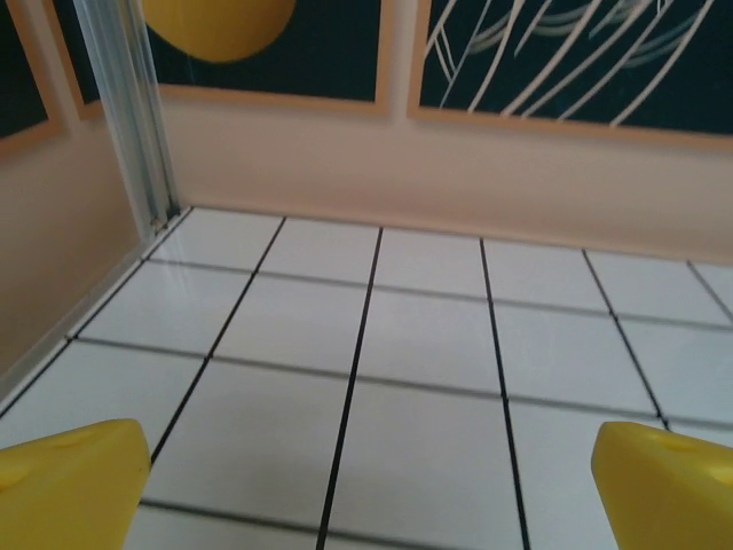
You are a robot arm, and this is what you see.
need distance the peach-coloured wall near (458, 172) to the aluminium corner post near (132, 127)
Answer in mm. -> 328 millimetres
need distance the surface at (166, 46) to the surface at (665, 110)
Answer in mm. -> 460 millimetres
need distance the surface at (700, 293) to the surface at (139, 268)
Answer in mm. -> 490 millimetres
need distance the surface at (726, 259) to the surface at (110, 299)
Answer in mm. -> 585 millimetres
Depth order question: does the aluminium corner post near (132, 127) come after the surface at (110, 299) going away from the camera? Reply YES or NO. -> YES
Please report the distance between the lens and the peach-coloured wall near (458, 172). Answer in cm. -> 45.4 centimetres
